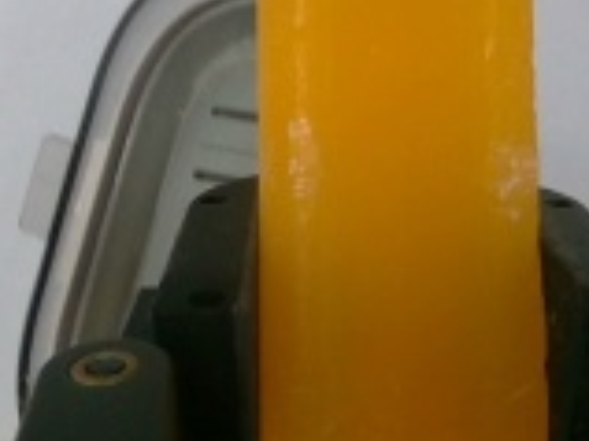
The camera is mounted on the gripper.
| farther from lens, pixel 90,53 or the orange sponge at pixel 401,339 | pixel 90,53 |
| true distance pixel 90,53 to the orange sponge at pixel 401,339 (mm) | 174 |
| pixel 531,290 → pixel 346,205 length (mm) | 23 |
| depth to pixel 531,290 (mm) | 90 |
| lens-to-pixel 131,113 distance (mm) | 195 |
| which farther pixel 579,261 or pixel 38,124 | pixel 38,124 |
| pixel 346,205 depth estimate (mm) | 90 |
